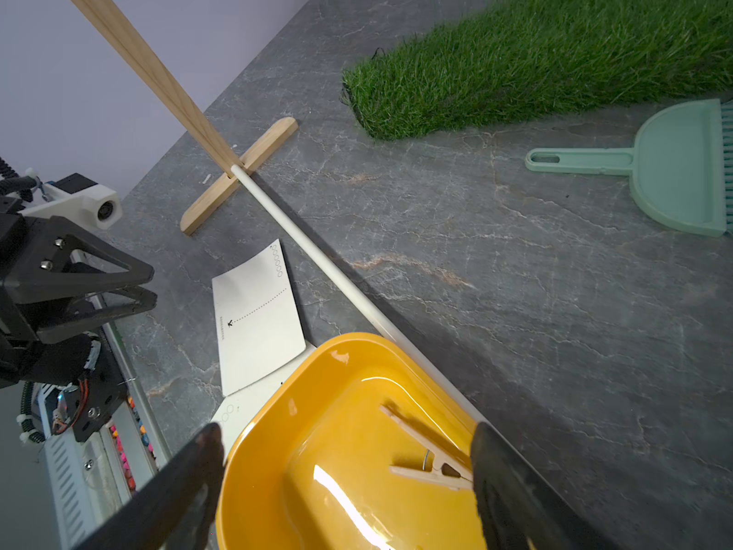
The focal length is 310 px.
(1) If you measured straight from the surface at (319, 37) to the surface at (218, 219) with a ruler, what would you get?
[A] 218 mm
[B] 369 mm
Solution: [B]
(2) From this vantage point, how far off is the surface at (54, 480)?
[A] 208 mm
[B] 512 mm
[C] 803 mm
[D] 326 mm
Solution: [D]
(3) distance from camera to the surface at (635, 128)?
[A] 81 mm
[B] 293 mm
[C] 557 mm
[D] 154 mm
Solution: [B]
